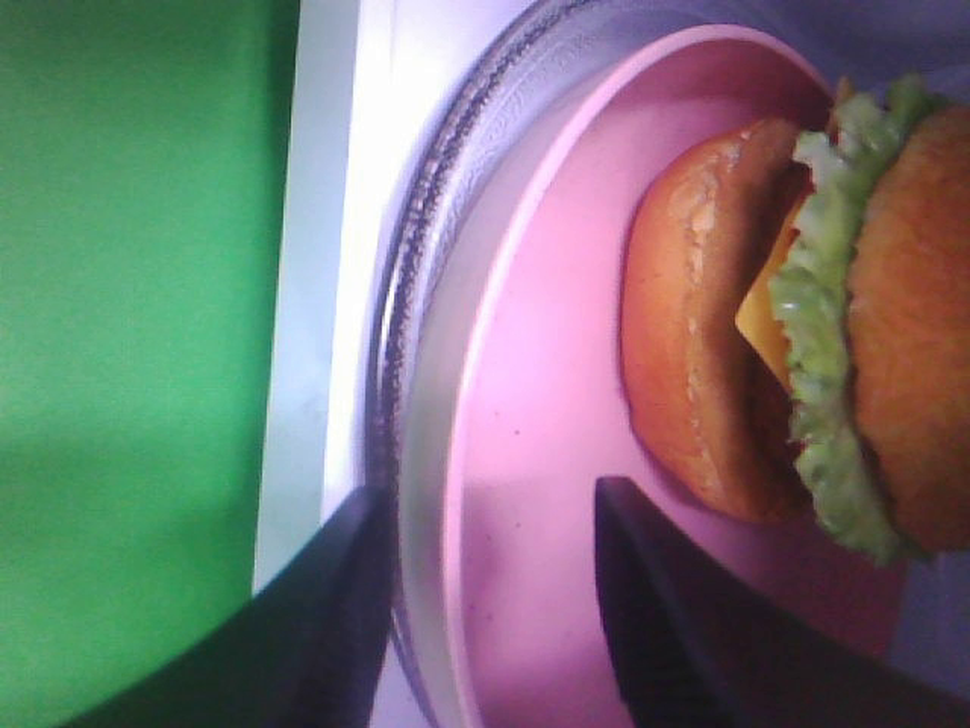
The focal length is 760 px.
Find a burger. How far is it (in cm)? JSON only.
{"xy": [805, 304], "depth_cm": 15.7}
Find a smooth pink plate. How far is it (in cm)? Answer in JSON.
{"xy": [532, 379], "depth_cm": 17.9}
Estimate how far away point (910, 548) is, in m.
0.174
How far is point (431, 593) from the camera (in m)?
0.130
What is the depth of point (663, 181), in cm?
19.6
